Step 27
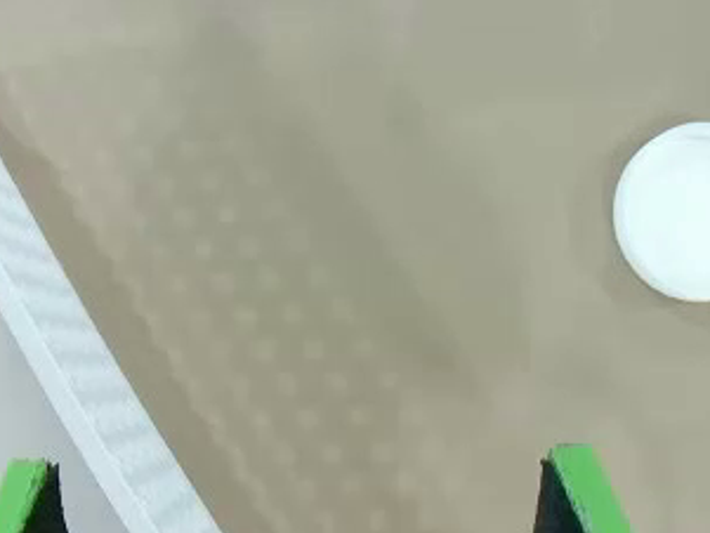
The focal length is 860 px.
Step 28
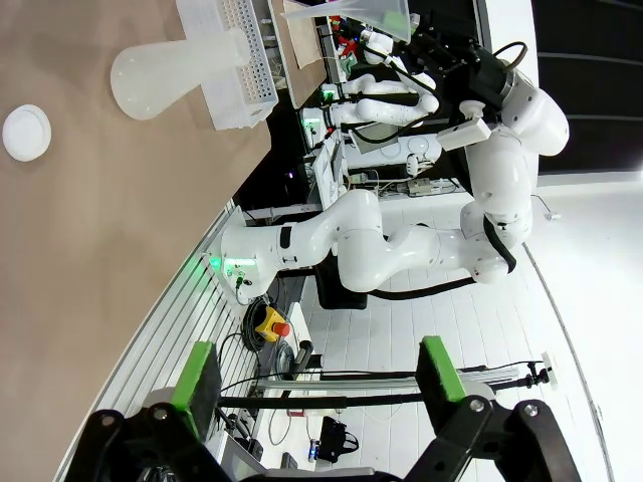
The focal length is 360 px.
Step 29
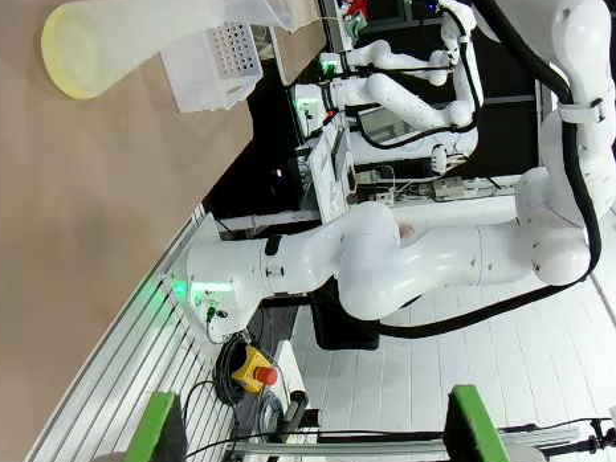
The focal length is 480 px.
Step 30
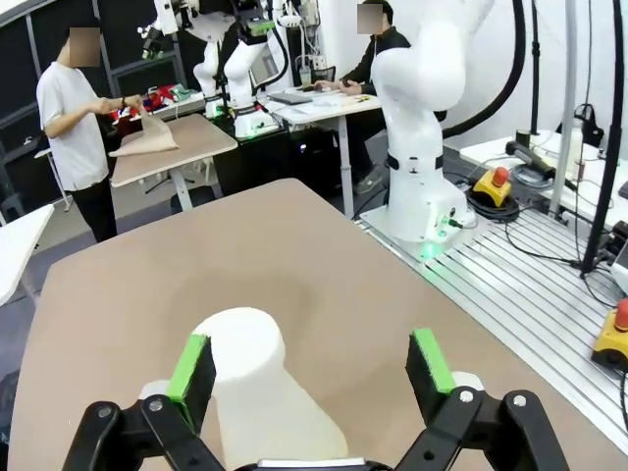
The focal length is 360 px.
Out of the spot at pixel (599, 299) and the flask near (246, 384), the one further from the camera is the spot at pixel (599, 299).
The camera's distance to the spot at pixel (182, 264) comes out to 55.6 cm.
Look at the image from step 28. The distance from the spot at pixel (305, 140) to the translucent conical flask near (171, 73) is 155.0 cm.
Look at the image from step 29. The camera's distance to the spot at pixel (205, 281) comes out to 86.6 cm.
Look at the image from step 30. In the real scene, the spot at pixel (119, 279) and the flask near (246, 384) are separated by 48.8 cm, point to point.
